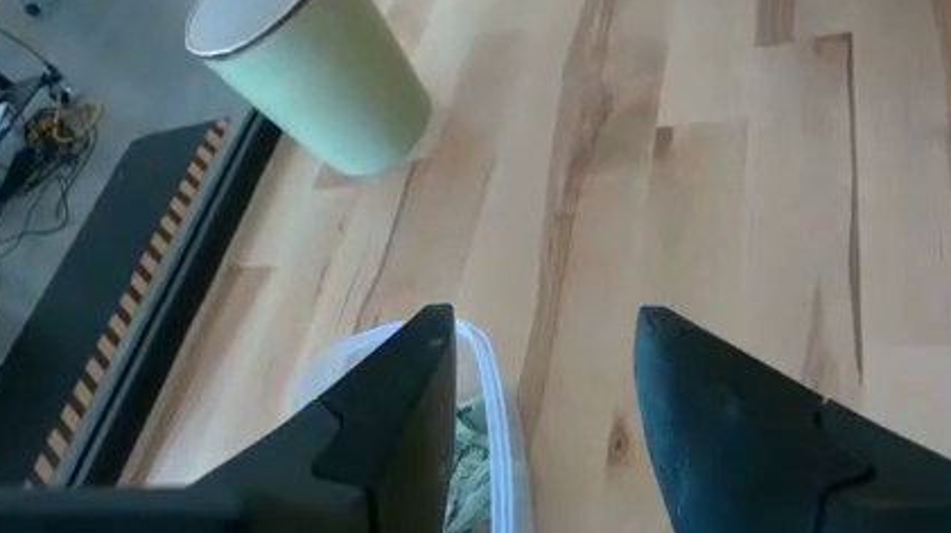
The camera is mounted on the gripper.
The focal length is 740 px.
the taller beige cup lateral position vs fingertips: Left 10.5 cm.
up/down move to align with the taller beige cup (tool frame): Up 1.4 cm.
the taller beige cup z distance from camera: 35.8 cm.
